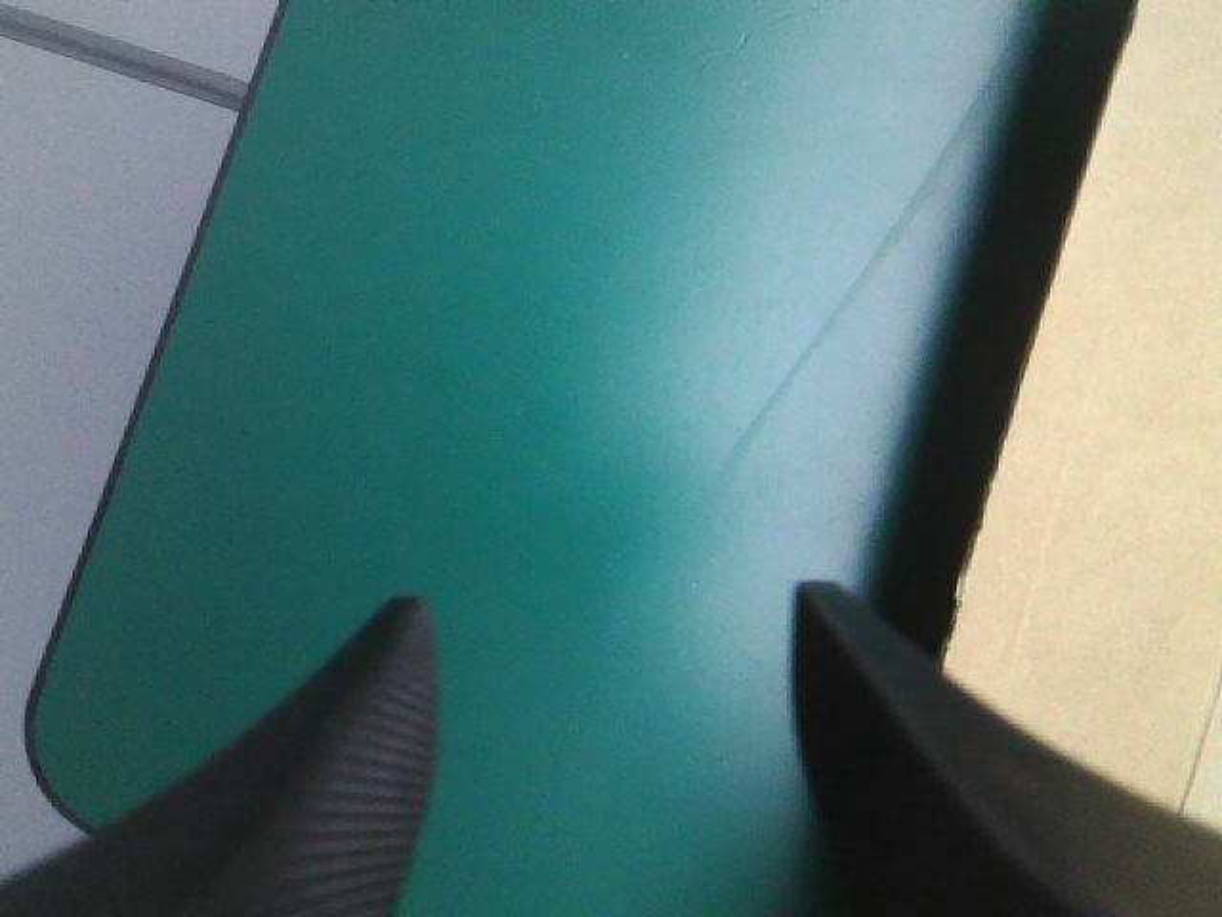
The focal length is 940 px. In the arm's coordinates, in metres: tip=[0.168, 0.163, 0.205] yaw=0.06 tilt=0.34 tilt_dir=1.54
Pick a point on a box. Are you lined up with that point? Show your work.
Box: pixel (1129, 442)
Spot straight below the gripper: (593, 509)
Error right in the image ~ 0.140 m
Error up in the image ~ 0.016 m
Image right, in the arm's axes = (cos(yaw), sin(yaw)) = (cos(0.06), sin(0.06)) = (0.998, 0.060)
Image up, in the arm's axes = (-sin(yaw), cos(yaw)) = (-0.060, 0.998)
Move = error right * image right + error up * image up = 0.140 * (0.998, 0.060) + 0.016 * (-0.060, 0.998) = (0.139, 0.024) m
Target = tip + move = (0.168, 0.163) + (0.139, 0.024) = (0.307, 0.187) m
Distance to move = sqrt(0.139**2 + 0.024**2) = 0.141 m
Lined up (within 0.02 m)? 0.141 >= 0.02, so no
